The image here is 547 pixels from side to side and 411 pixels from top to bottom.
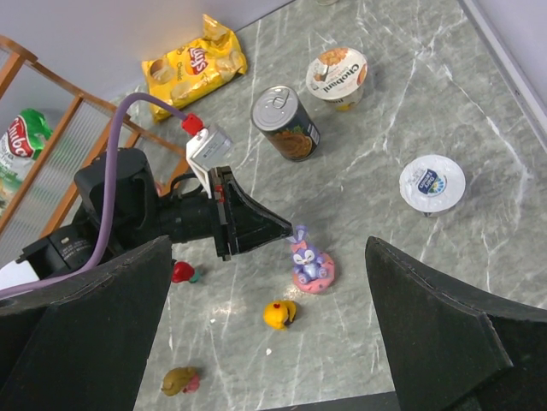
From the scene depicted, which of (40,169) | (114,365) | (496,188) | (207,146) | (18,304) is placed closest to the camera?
(18,304)

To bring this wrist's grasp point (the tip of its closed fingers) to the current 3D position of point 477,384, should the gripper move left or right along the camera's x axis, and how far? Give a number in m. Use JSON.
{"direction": "right", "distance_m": 0.045}

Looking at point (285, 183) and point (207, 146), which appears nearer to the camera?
point (207, 146)

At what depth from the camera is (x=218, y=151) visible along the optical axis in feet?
1.173

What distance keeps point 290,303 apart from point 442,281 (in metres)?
0.406

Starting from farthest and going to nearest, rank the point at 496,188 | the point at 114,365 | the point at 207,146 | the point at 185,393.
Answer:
the point at 185,393
the point at 496,188
the point at 207,146
the point at 114,365

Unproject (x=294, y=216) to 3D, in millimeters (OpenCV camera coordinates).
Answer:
(23, 20, 532)

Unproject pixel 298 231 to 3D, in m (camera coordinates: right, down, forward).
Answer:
(0.025, 0.038, 0.458)

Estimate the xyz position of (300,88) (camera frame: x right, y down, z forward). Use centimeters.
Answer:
(3.6, -20.7, 60.3)

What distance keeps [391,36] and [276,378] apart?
0.568 meters

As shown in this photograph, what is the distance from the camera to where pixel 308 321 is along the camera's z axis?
47.5cm

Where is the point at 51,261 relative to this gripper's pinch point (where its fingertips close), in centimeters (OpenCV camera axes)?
(-21.9, 3.8, 17.7)

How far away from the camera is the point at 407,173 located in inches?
16.40

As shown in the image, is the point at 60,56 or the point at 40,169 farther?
the point at 60,56

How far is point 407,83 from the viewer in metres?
0.525

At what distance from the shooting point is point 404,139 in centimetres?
49.9

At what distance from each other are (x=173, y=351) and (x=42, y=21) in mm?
654

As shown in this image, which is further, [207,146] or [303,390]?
[303,390]

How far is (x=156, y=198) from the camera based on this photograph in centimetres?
36.5

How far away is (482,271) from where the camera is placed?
1.346ft

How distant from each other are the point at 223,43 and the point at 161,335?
1.873ft

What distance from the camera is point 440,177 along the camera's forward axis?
1.322 feet

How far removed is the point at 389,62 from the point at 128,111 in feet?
1.913

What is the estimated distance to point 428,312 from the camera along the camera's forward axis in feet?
0.283

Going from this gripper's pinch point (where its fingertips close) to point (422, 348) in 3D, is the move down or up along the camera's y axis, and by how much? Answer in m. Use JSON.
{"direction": "down", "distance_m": 0.021}

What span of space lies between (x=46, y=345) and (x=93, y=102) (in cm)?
56.6

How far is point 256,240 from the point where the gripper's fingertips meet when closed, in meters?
0.283
